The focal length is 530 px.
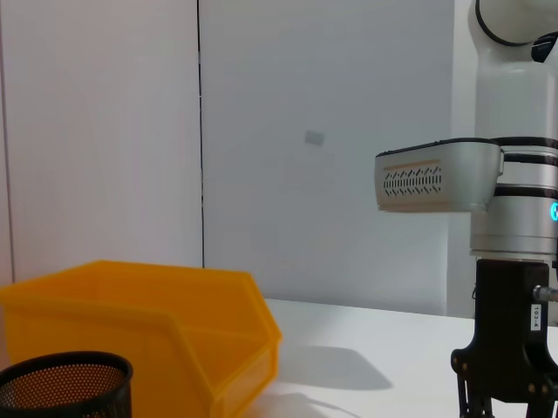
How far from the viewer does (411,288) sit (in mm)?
816

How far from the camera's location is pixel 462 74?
222.8cm

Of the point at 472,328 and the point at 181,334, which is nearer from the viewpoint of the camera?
the point at 181,334

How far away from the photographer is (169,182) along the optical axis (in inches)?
31.79

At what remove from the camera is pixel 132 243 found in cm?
72.5

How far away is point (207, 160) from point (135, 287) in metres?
0.386

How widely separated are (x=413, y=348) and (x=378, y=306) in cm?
19.3

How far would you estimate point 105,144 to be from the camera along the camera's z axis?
667 millimetres

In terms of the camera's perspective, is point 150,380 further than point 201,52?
No

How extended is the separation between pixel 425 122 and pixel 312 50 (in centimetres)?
20.5

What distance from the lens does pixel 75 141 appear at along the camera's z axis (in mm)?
616

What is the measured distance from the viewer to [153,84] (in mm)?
761

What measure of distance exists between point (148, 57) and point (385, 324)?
0.497 m

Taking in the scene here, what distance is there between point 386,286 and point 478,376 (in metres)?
0.475

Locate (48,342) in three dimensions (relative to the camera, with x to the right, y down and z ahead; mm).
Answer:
(-186, 109, 444)

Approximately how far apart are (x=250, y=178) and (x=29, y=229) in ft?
1.297

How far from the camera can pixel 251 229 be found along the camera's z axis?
2.915 ft

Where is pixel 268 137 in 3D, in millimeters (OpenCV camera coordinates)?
(-7, -121, 862)

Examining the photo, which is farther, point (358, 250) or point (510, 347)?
point (358, 250)

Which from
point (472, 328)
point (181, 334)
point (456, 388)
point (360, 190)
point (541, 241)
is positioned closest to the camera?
point (541, 241)

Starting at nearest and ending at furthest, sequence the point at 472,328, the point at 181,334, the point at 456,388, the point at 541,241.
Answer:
the point at 541,241, the point at 181,334, the point at 456,388, the point at 472,328

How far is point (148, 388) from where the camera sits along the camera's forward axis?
0.409m

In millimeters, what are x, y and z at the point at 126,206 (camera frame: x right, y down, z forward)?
(-195, -6, 709)
